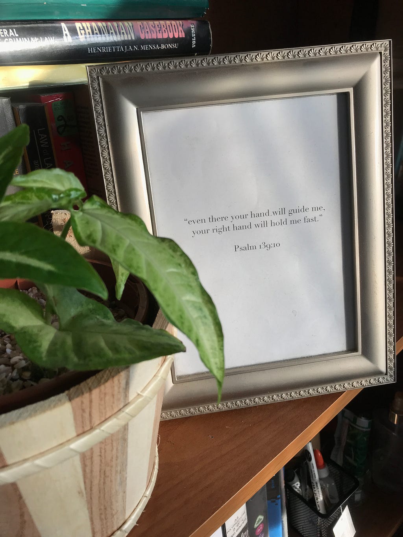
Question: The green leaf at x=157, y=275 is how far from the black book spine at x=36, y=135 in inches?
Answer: 11.9

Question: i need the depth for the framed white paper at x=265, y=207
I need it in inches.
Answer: 22.2

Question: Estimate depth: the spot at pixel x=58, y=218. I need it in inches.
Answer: 22.8

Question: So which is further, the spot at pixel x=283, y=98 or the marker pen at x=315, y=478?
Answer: marker pen at x=315, y=478

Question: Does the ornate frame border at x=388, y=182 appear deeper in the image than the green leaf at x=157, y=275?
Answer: Yes.

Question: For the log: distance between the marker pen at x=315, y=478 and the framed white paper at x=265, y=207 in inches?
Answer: 18.9

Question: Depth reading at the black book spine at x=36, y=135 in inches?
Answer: 23.9

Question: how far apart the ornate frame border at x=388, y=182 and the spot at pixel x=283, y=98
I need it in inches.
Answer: 4.8

